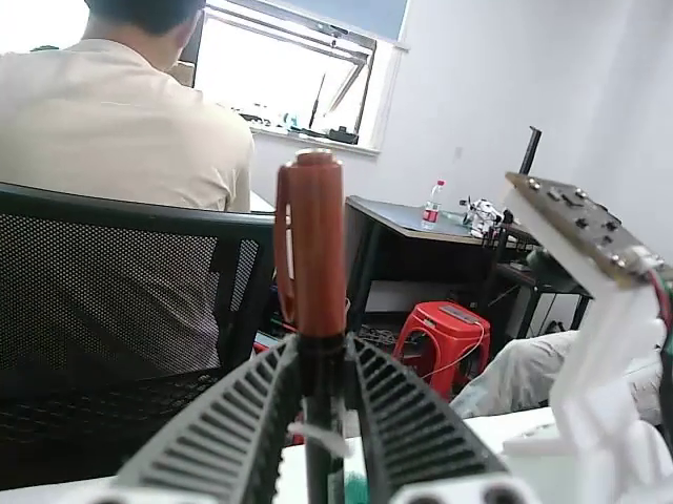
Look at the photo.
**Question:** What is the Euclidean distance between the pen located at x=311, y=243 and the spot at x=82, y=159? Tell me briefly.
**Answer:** I get 547 mm.

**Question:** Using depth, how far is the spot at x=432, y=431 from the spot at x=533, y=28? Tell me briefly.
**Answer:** Roughly 3317 mm.

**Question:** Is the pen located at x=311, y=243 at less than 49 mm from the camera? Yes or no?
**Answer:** no

